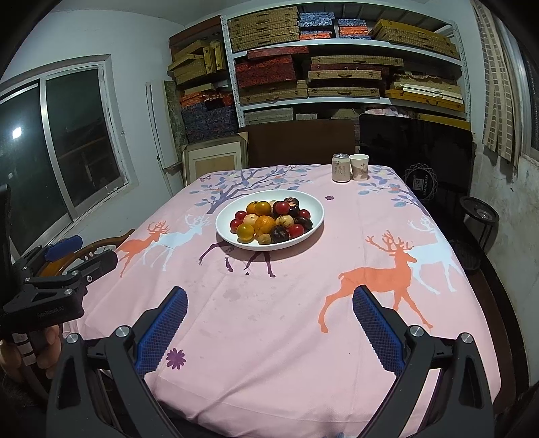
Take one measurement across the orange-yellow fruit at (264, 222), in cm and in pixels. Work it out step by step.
Real size ≈ 4.6 cm
Endpoints: (256, 234), (270, 216)
Size in the image = √((270 - 256)² + (234 - 216)²) = 23 px
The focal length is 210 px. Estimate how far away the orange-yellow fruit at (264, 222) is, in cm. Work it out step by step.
Distance = focal length × real size / size in the image = 210 × 4.6 / 23 = 42.0 cm
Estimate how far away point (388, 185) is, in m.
0.596
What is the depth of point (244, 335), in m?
0.270
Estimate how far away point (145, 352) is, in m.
0.060
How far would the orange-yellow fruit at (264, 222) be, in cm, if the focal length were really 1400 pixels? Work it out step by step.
Distance = focal length × real size / size in the image = 1400 × 4.6 / 23 = 280.0 cm
